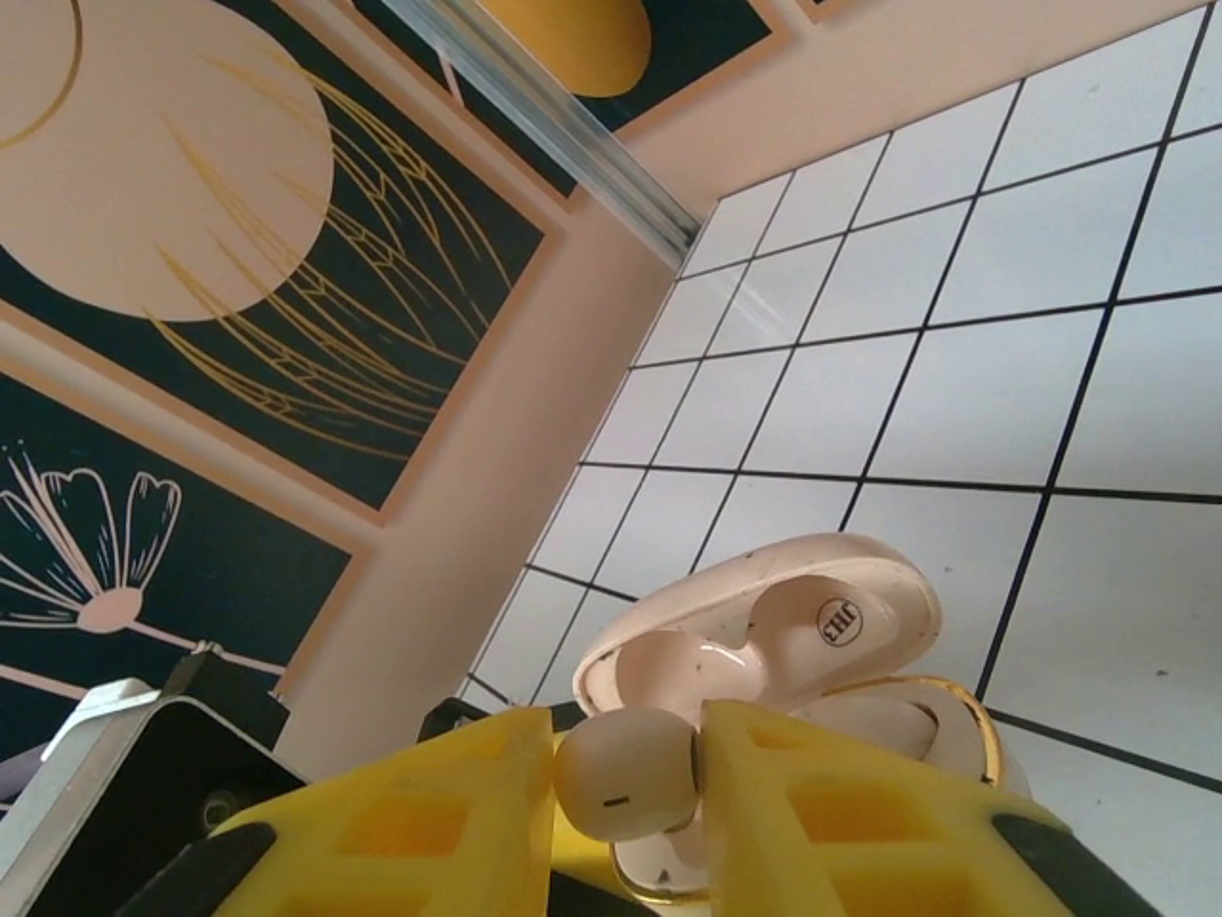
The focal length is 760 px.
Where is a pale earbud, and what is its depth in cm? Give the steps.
Location: (625, 778)
Opposite edges: (623, 709), (628, 839)
Size in pixels = sqrt((628 - 623)^2 + (839 - 709)^2) = 130 px
Physical size ≈ 1.4 cm
Distance from the camera = focal length * physical size / size in pixels = 760 * 1.4 / 130 = 8.2 cm
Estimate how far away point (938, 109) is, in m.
0.537
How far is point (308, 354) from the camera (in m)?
0.621
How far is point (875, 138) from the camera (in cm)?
58.0
